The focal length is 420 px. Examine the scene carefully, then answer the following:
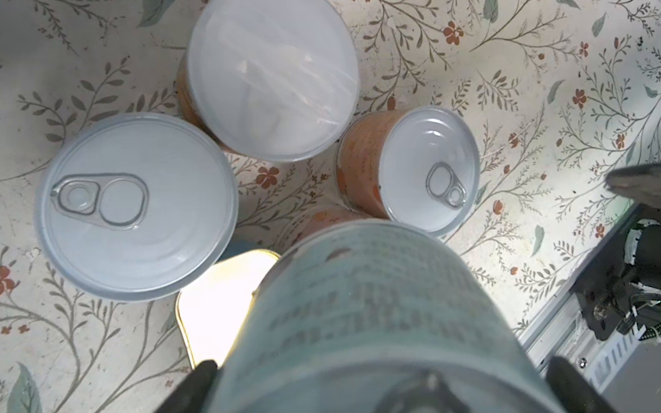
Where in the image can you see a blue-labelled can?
(383, 337)

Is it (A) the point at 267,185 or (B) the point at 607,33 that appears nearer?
(A) the point at 267,185

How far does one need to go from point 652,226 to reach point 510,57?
0.792ft

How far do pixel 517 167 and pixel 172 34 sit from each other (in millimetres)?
286

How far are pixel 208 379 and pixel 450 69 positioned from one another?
0.932ft

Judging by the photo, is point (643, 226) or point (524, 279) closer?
point (524, 279)

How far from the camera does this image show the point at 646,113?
1.376 feet

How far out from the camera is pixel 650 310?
1.487ft

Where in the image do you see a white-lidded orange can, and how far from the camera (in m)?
(274, 67), 0.176 m

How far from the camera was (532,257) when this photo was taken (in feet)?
1.219

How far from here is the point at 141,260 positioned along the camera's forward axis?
194mm

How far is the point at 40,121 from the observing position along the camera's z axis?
223mm

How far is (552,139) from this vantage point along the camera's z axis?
14.42 inches

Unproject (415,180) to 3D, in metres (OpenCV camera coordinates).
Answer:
(0.051, -0.015, 0.243)

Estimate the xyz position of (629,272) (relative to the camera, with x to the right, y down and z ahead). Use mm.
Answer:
(311, 64, 414)

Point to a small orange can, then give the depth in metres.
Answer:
[411, 171], 0.241 metres

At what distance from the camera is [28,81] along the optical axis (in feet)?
0.719

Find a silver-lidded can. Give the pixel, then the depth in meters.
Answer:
[134, 203], 0.190 meters

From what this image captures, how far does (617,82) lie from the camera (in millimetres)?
396

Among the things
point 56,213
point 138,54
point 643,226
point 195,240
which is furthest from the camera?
point 643,226

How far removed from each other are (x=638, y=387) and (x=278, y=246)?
0.447 meters
